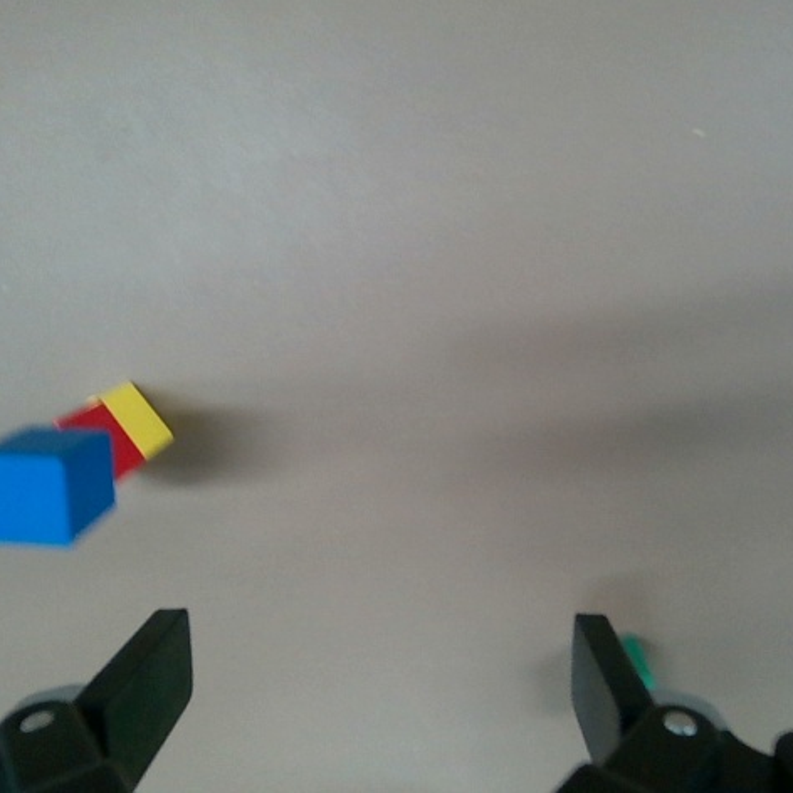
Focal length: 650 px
Which is the shorter reach from the fingertips, the blue block located at (42, 481) or the small matte bright-yellow cube?
blue block
Tell me how much farther the gripper must advance to line up with the red block located at (94, 415). [cm] Number only.
25
Should the jaws be shifted right to match up with the red block located at (94, 415)? Reply YES or NO.
NO
